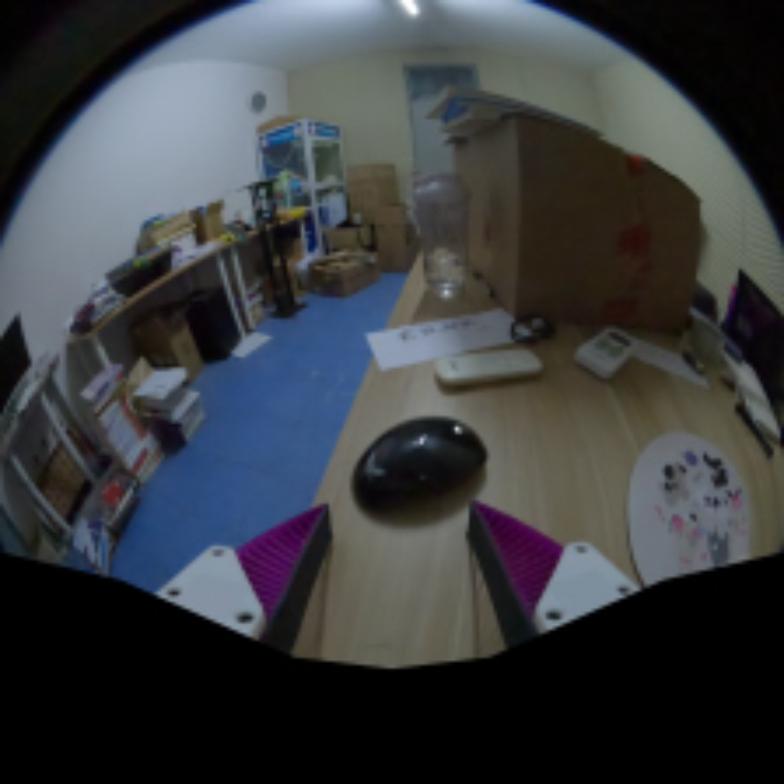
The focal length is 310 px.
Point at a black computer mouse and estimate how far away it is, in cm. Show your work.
Position in the image: (421, 463)
Endpoints: (356, 481), (476, 441)
Apparent size = sqrt((476 - 356)^2 + (481 - 441)^2) = 126 px
Physical size: about 9.3 cm
Distance = focal length * physical size / apparent size = 310 * 9.3 / 126 = 22.9 cm
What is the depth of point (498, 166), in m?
0.344
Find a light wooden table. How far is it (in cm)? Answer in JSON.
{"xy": [561, 439], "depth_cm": 24.6}
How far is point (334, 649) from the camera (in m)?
0.130
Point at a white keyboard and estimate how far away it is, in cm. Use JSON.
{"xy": [488, 365], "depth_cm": 32.0}
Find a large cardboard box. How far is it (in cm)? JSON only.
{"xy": [579, 211], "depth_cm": 30.1}
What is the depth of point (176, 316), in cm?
155.9
